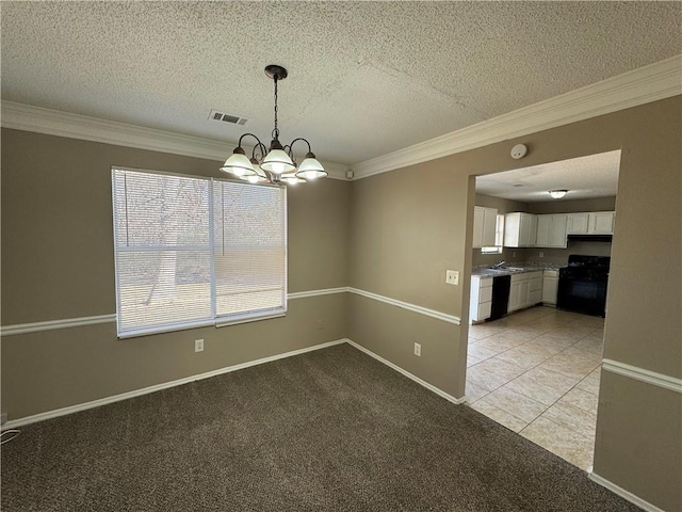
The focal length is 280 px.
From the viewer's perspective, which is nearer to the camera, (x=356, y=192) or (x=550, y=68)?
(x=550, y=68)

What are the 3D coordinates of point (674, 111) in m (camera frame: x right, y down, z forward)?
(1.80, -0.78, 1.50)

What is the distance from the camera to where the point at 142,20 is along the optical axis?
4.10 feet

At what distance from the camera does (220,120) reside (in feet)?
7.68

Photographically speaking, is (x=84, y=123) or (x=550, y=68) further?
(x=84, y=123)

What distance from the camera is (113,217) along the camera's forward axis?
2502mm

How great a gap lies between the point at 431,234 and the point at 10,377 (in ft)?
12.5

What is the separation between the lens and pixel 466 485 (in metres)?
1.77

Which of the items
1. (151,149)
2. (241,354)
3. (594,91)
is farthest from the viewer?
(241,354)

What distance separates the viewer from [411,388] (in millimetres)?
2891

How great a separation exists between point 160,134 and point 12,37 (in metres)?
1.25

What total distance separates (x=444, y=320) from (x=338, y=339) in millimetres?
1756

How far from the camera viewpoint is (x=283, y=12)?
1.18 metres

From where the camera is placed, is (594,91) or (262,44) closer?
(262,44)

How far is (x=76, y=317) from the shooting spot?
2406 millimetres

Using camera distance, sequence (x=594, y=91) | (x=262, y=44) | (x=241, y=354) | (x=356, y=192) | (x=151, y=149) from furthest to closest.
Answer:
(x=356, y=192) > (x=241, y=354) > (x=151, y=149) > (x=594, y=91) > (x=262, y=44)

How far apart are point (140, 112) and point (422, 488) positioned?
3.40 metres

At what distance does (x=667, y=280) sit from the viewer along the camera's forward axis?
155cm

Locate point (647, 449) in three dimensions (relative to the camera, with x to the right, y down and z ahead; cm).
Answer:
(180, 114, 163)

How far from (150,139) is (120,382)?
90.4 inches

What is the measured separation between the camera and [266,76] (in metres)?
1.67

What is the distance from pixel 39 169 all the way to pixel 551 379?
5.31 m

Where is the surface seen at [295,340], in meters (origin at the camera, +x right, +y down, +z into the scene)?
(-0.59, 1.10, 3.62)
